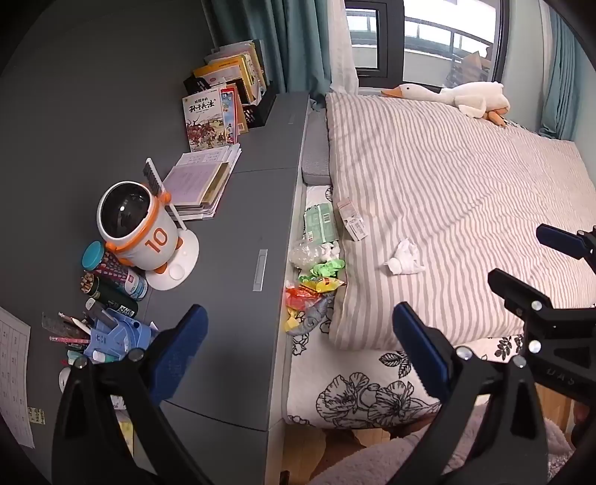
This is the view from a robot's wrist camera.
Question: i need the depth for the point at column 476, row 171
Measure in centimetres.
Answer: 63.7cm

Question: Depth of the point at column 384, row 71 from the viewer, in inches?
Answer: 39.7in

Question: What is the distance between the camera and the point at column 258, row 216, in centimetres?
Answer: 55.0cm

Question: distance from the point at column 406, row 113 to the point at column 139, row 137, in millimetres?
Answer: 988mm

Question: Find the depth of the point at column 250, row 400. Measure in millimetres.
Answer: 329mm

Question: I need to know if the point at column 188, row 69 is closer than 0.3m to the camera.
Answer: no

